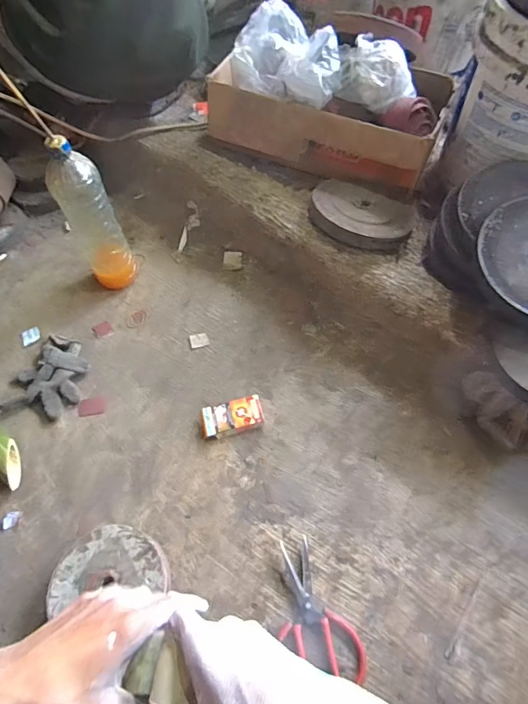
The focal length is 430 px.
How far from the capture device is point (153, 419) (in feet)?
2.517

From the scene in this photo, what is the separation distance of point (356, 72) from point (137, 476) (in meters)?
0.843

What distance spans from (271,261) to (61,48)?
0.582 m

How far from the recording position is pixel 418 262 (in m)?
0.840

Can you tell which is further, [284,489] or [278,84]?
[278,84]

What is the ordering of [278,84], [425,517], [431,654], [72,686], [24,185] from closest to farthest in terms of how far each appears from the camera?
[72,686], [431,654], [425,517], [278,84], [24,185]

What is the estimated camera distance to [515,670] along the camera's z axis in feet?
1.903

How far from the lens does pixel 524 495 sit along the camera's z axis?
684mm

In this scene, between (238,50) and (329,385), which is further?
(238,50)

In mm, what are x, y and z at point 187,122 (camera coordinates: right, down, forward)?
(-198, -592, 1105)

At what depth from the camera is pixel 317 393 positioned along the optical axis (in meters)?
0.784

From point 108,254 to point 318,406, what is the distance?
0.492 meters

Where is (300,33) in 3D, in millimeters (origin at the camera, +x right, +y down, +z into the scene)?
(74, -642, 861)

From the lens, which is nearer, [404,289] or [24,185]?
[404,289]

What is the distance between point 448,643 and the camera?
59.8 cm

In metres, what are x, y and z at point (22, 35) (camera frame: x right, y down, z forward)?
(-0.467, -0.612, 0.827)

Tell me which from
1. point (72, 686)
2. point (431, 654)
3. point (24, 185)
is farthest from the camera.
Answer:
point (24, 185)

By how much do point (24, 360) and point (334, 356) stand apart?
1.941 feet

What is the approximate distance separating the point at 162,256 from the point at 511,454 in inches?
31.23

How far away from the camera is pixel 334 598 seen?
2.025 ft

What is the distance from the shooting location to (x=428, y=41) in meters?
1.020

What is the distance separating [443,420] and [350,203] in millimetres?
455

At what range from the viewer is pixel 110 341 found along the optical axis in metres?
0.847
